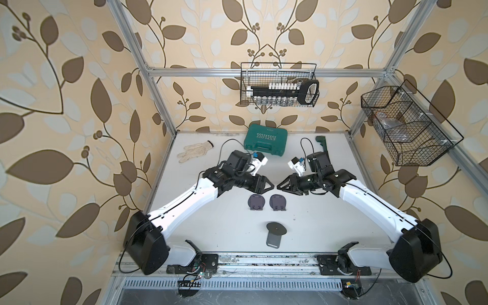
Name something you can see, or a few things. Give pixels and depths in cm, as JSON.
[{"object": "black socket set holder", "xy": [277, 93], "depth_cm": 85.5}, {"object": "clear plastic bag", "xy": [395, 131], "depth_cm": 71.5}, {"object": "white work glove", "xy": [197, 150], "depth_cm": 112.7}, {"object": "green plastic tool case", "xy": [257, 137], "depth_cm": 113.5}]
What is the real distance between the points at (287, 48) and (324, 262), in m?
0.935
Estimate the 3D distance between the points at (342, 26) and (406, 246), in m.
0.830
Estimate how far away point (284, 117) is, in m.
1.180
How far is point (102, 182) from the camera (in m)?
0.689
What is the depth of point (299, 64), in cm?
91.7
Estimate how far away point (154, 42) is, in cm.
84.4
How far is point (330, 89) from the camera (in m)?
1.017
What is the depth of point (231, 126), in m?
1.229
